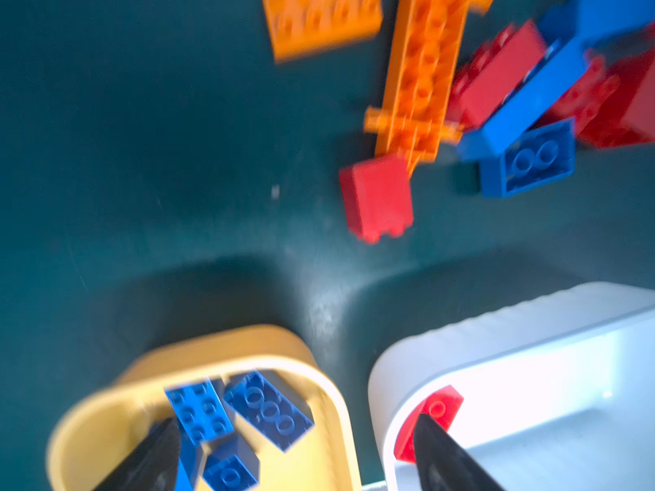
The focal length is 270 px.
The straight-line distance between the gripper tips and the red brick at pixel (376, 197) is 12.1 centimetres.
